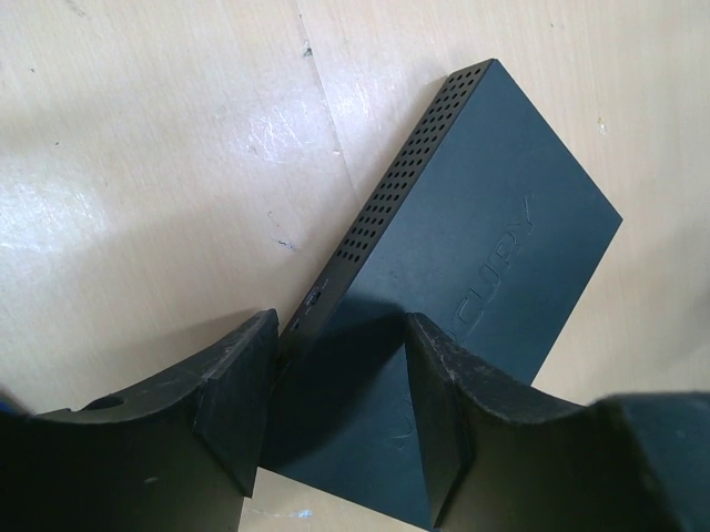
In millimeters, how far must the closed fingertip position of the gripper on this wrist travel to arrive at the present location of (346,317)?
9

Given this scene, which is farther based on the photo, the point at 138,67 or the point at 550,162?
the point at 550,162

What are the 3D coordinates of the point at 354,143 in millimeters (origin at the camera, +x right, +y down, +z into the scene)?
(-1, -47, 158)

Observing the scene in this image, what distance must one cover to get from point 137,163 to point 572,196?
6.25 inches

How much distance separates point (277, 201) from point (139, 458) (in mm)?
105

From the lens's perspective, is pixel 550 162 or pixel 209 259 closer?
pixel 209 259

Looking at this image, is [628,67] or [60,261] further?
[628,67]

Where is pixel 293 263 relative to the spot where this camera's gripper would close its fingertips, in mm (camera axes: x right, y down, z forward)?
(-17, -19, 6)

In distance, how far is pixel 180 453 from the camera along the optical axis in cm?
6.9

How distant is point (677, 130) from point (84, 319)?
0.970 ft

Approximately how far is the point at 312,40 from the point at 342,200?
0.05 metres

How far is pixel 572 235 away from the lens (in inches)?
6.95

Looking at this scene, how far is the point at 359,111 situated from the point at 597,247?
0.12 m

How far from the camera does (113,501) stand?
56 millimetres

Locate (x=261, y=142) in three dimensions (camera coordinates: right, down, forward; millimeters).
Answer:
(-32, -43, 144)

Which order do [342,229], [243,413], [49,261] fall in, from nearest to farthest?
1. [243,413]
2. [49,261]
3. [342,229]

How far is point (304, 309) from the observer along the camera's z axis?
0.507 ft

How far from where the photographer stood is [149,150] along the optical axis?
0.427 ft

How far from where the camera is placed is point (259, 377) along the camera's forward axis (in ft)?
0.39

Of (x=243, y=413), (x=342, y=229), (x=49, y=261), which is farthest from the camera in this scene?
(x=342, y=229)

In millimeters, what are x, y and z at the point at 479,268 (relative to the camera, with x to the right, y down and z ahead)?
(45, -1, 159)

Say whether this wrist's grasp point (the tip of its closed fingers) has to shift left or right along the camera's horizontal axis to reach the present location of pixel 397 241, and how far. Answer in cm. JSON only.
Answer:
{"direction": "right", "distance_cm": 1.9}

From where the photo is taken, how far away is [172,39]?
12.8 cm

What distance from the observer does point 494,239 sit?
160 mm

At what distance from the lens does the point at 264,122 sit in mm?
143

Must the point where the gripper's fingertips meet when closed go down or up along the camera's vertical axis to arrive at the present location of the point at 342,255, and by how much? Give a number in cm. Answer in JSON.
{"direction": "up", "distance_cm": 2.2}

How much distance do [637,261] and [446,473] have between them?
0.22 metres
